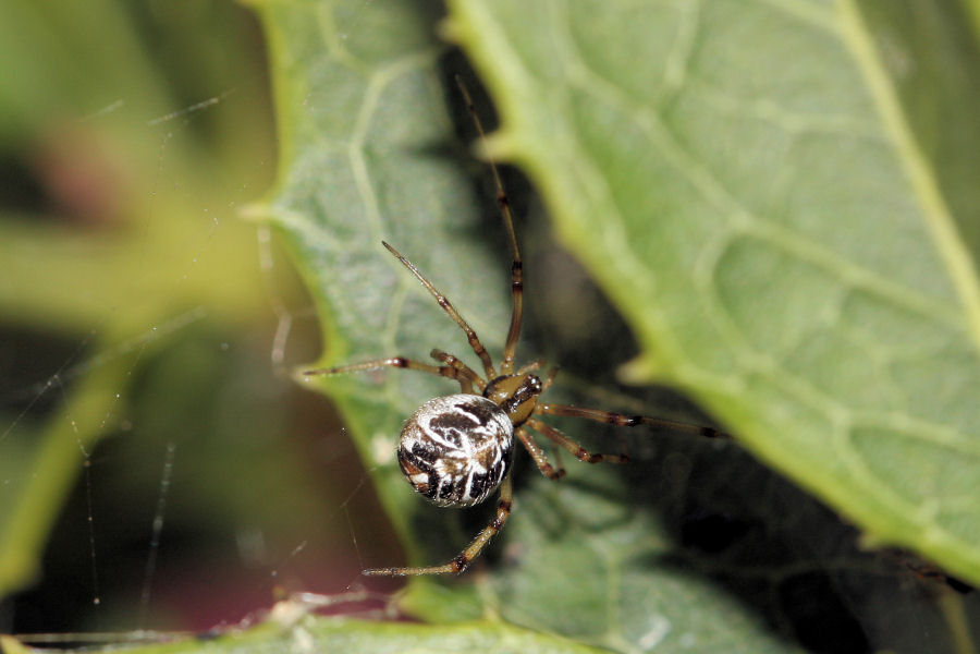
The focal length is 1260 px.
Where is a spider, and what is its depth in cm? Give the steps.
Pixel: (482, 412)
Opposite edges: (461, 81), (461, 569)
Apparent size = 569 - 81 = 488 px
True size ≈ 1.2 cm
Depth = focal length · true size / apparent size = 1260 · 1.2 / 488 = 3.1 cm
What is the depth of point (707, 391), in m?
0.021
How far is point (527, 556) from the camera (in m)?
0.028
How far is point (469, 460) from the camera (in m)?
0.030
